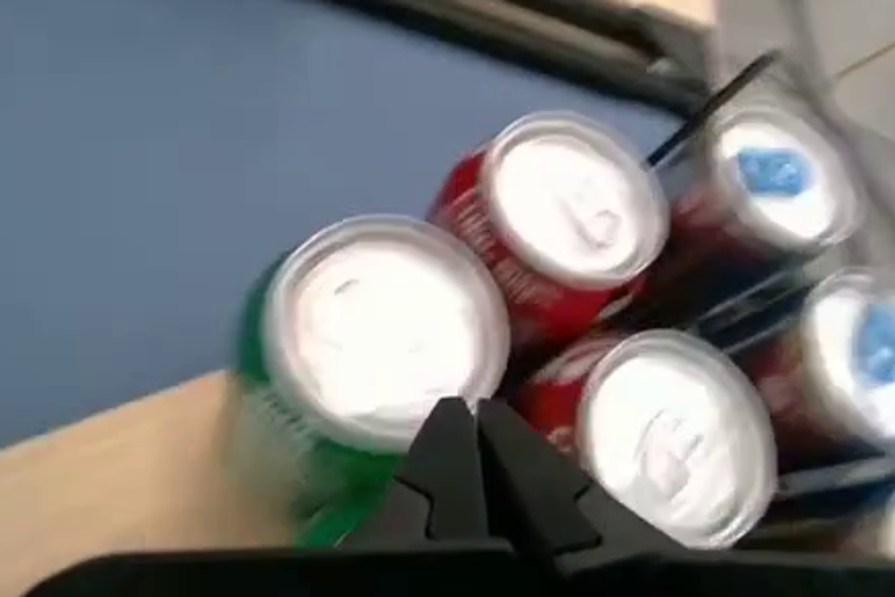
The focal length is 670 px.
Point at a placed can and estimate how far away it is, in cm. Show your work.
Position in the image: (848, 364)
Edge pixels: (806, 290), (886, 452)
Size in pixels = √((886 - 806)² + (452 - 290)²) = 181 px
True size ≈ 4.7 cm
Depth = focal length · true size / size in pixels = 670 · 4.7 / 181 = 17.4 cm
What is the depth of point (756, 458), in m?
0.166
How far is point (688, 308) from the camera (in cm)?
22.2
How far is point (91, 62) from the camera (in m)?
0.338
